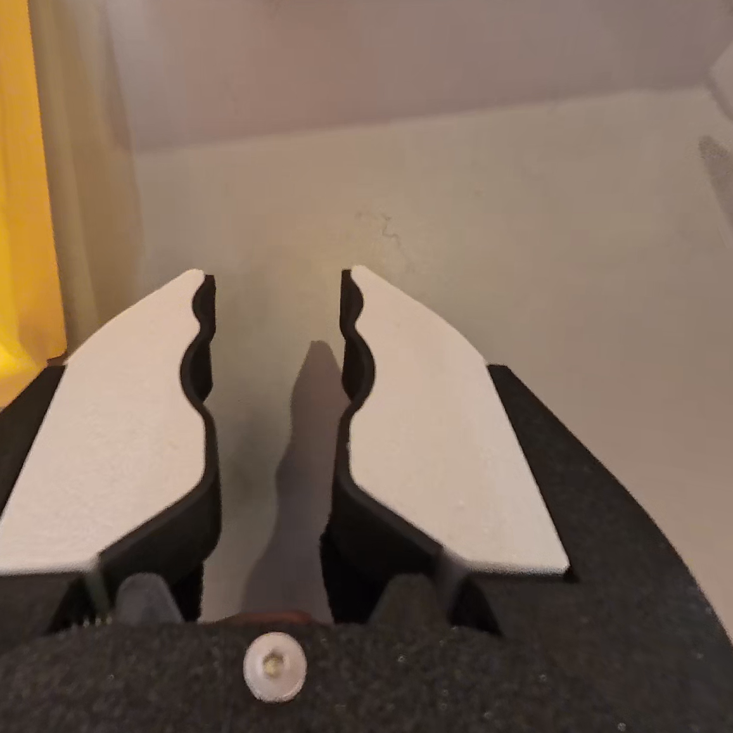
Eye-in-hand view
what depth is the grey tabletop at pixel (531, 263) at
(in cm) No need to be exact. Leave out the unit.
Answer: 19
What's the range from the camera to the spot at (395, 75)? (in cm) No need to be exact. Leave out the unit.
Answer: 20
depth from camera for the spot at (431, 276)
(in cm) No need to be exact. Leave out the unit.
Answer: 18
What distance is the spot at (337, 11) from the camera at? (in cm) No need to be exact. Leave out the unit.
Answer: 20
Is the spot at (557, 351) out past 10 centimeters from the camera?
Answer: yes
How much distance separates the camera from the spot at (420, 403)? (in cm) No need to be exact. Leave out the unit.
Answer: 9
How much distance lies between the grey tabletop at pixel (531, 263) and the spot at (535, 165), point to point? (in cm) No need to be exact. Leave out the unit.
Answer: 4
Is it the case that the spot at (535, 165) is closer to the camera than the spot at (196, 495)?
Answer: no
